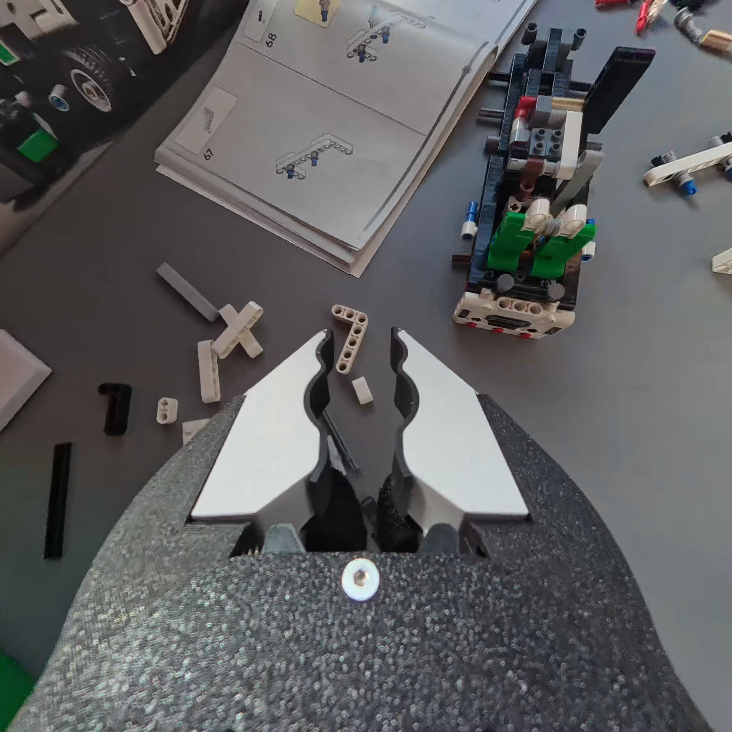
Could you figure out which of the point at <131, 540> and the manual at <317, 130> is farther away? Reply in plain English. The farther one is the manual at <317, 130>.
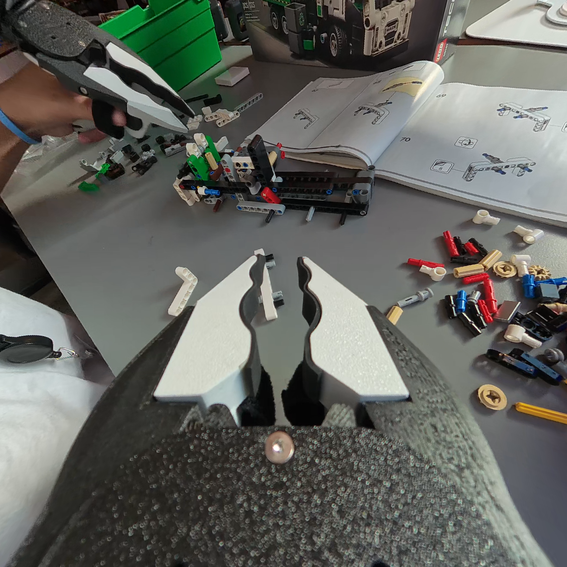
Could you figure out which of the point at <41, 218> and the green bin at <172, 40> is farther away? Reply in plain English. The farther one is the green bin at <172, 40>.
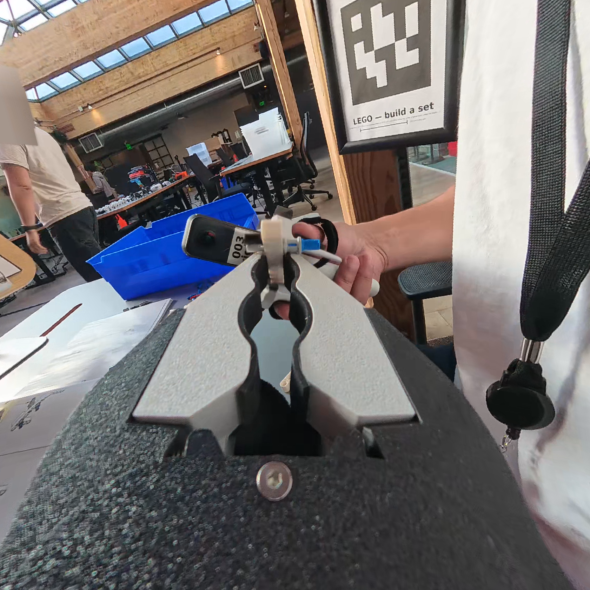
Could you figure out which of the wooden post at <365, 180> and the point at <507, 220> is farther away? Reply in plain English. The farther one is the wooden post at <365, 180>.
